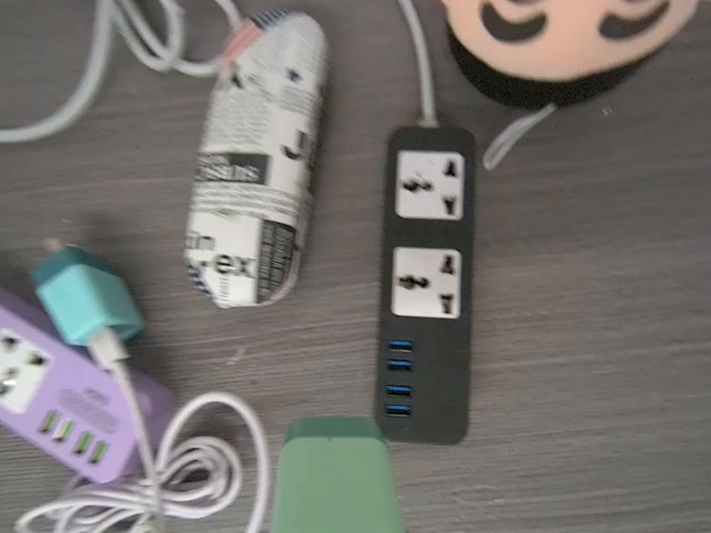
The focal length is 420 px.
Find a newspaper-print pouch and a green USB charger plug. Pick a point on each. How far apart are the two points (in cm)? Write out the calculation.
Newspaper-print pouch: at (258, 164), depth ≈ 22.7 cm
Green USB charger plug: at (335, 512), depth ≈ 7.5 cm
Gap across the image ≈ 11.8 cm
Depth gap = 22.7 - 7.5 = 15.2 cm
Distance = √(gap across the image² + depth gap²) = √(11.8² + 15.2²) = 19.2 cm
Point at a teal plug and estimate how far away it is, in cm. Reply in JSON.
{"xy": [90, 300], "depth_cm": 22.2}
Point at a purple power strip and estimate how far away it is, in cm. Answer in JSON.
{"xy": [18, 366], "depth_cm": 23.2}
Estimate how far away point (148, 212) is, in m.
0.27
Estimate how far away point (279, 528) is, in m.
0.07
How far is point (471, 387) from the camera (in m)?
0.25
